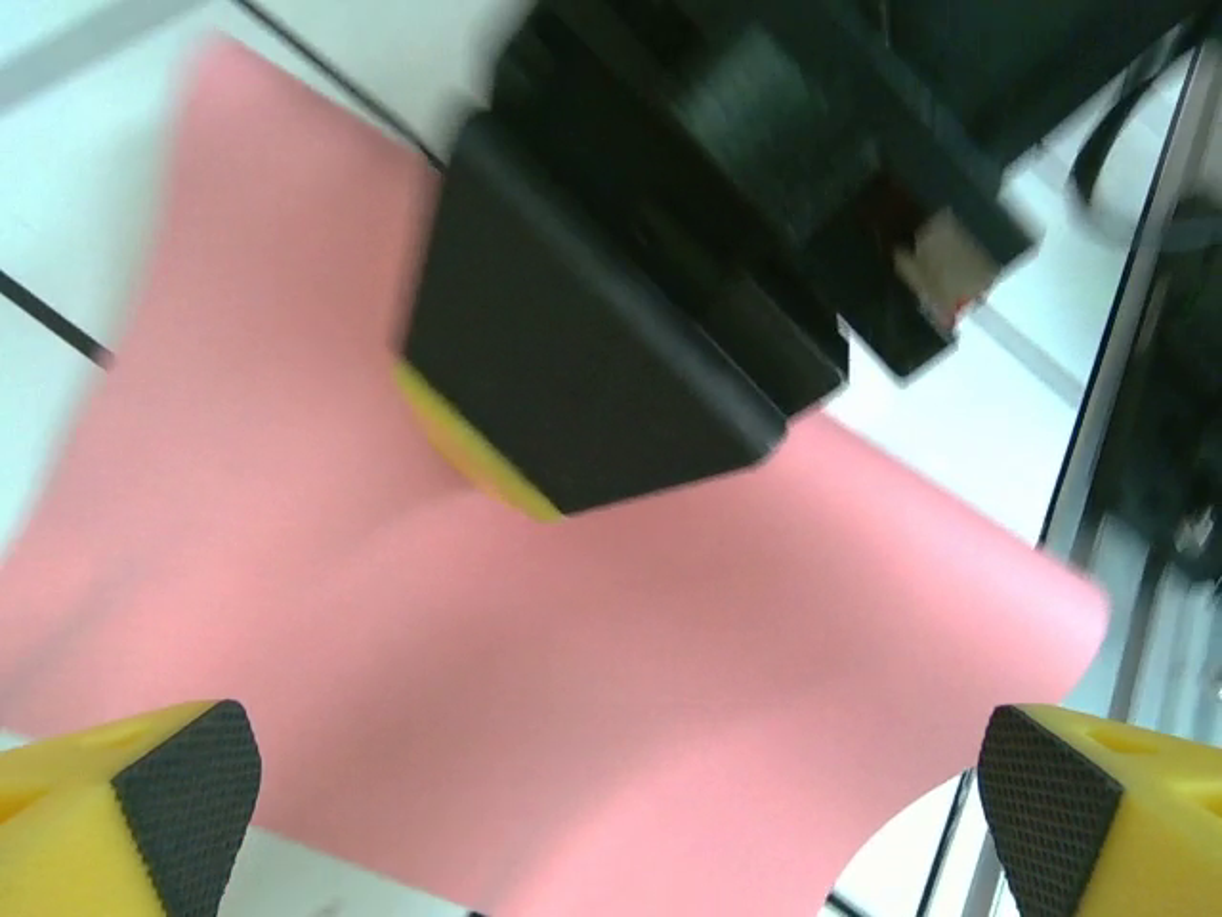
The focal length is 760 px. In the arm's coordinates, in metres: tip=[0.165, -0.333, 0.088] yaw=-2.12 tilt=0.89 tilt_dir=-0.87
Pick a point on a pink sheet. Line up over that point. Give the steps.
Pink sheet: pixel (663, 705)
Going straight down, the gripper lands at: (477, 743)
Gap right in the picture ≈ 0.044 m
Gap up in the picture ≈ 0.009 m
Picture right, in the arm's axes = (cos(yaw), sin(yaw)) = (cos(-2.12), sin(-2.12)) = (-0.522, -0.853)
Picture up, in the arm's axes = (-sin(yaw), cos(yaw)) = (0.853, -0.522)
Move = gap right * picture right + gap up * picture up = 0.044 * (-0.522, -0.853) + 0.009 * (0.853, -0.522) = (-0.015, -0.042) m
New position = tip + move = (0.165, -0.333) + (-0.015, -0.042) = (0.150, -0.375) m
Length of the move = sqrt((-0.015)^2 + (-0.042)^2) = 0.045 m
Lined up before moving (within 0.02 m)? 0.045 >= 0.02, so no
